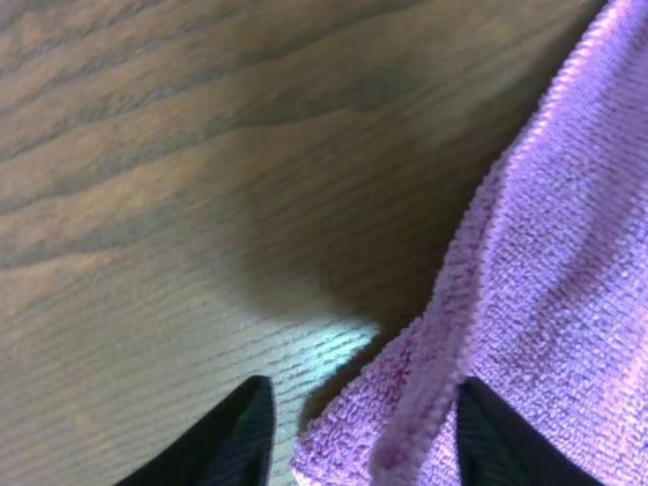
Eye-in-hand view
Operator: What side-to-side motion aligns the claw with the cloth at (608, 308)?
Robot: right 6.4 cm
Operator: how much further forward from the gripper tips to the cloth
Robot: 2.3 cm
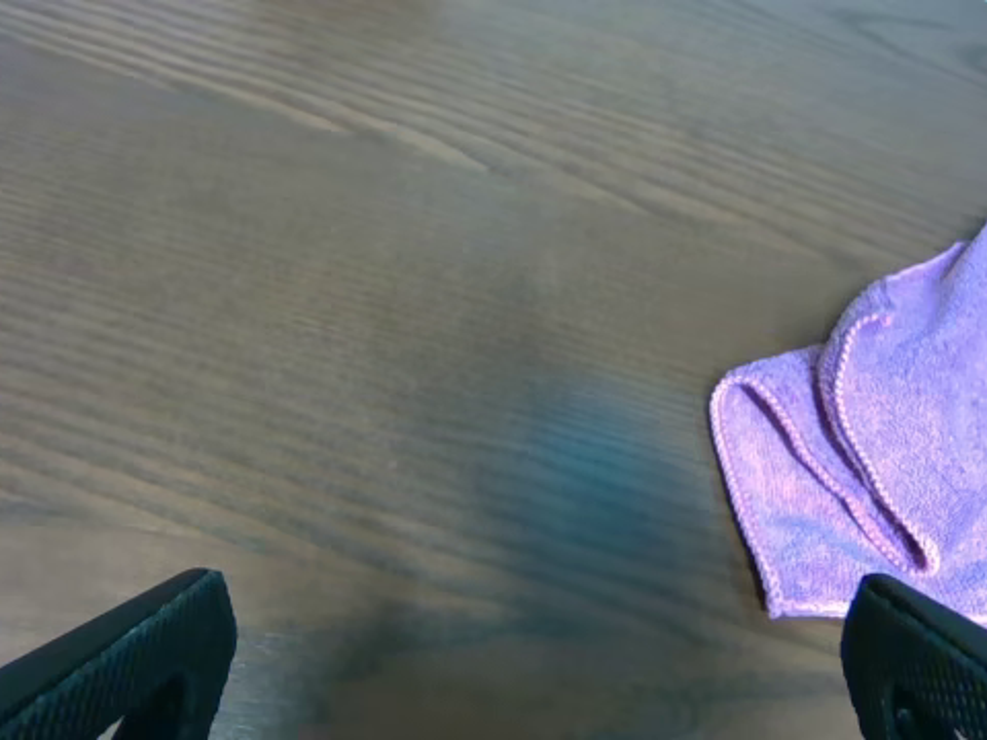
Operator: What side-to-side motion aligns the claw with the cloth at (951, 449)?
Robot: right 16.2 cm
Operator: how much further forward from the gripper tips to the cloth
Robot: 14.7 cm
